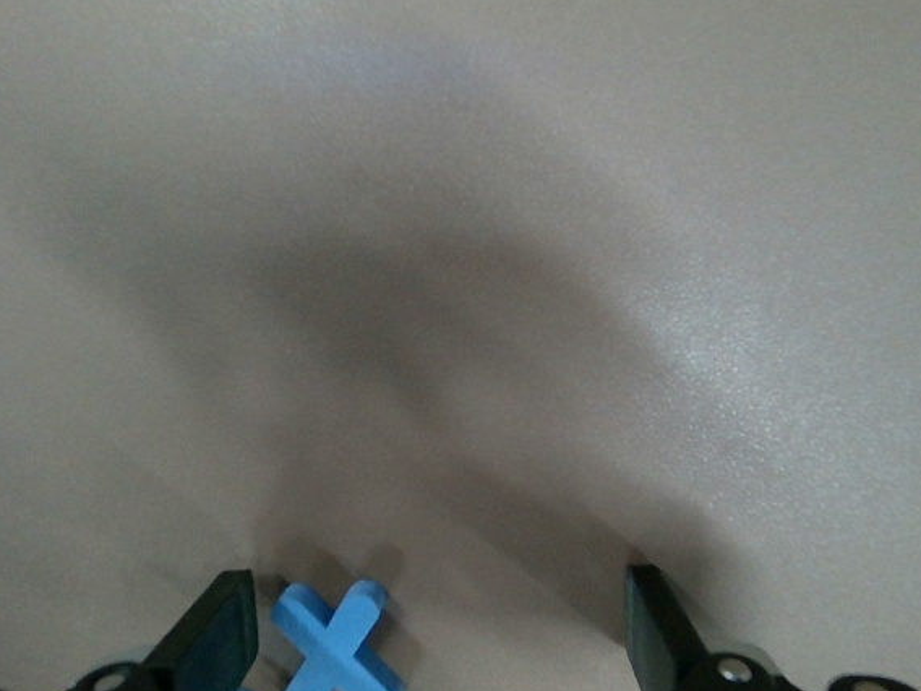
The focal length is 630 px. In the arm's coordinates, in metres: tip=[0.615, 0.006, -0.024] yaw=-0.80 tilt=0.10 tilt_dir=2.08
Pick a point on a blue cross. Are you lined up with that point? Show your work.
Blue cross: pixel (336, 656)
Where the gripper would land: (440, 578)
Offset right in the image ~ -0.020 m
Offset up in the image ~ -0.007 m
Image right, in the arm's axes = (cos(yaw), sin(yaw)) = (cos(-0.80), sin(-0.80)) = (0.697, -0.717)
Image up, in the arm's axes = (-sin(yaw), cos(yaw)) = (0.717, 0.697)
Move = offset right * image right + offset up * image up = -0.020 * (0.697, -0.717) + (-0.007) * (0.717, 0.697) = (-0.019, 0.009) m
New position = tip + move = (0.615, 0.006) + (-0.019, 0.009) = (0.596, 0.015) m
Length of the move = sqrt((-0.019)**2 + 0.009**2) = 0.021 m
Lined up (within 0.02 m)? 0.021 >= 0.02, so no
